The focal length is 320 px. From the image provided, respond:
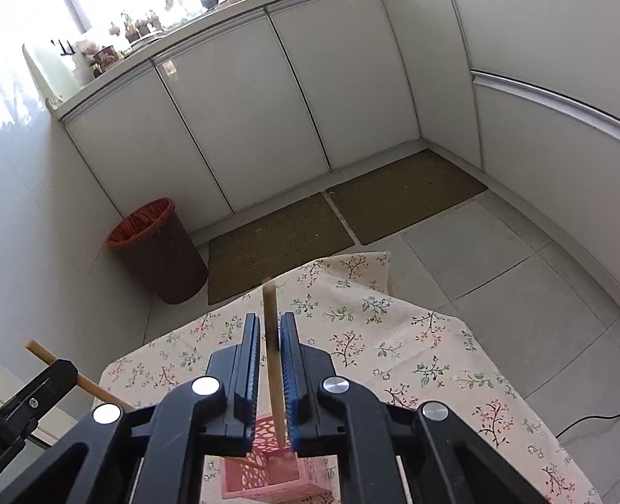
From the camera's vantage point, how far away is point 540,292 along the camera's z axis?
605 millimetres

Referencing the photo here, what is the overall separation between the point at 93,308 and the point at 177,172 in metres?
0.55

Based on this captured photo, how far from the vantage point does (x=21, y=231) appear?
0.54 m

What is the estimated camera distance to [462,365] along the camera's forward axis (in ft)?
1.06

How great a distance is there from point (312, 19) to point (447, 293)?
2.944 feet

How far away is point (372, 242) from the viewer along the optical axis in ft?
3.07

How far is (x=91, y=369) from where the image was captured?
62.6cm

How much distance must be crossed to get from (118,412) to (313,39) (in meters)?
1.09

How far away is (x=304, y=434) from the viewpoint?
0.06 meters

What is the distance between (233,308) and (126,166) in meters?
0.79

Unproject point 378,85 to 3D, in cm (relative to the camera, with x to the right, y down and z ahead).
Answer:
(25.9, -58.4, 100.9)

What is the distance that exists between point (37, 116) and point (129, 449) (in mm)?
1112

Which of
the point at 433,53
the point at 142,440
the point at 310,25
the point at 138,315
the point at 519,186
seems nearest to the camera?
the point at 142,440

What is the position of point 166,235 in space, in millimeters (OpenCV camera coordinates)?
(-425, -50, 881)

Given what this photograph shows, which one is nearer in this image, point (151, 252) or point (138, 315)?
point (151, 252)

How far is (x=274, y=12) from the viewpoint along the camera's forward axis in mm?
790

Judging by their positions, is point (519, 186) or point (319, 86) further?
point (319, 86)

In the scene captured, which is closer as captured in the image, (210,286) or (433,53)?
(433,53)

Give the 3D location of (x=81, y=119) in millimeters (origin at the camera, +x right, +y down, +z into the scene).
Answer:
(-759, -454, 808)

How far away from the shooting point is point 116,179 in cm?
97.0

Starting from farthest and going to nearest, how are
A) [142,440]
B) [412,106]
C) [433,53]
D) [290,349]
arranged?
[412,106]
[433,53]
[290,349]
[142,440]

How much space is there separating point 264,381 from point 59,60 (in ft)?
4.52

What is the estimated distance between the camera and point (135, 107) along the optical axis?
85.0 centimetres
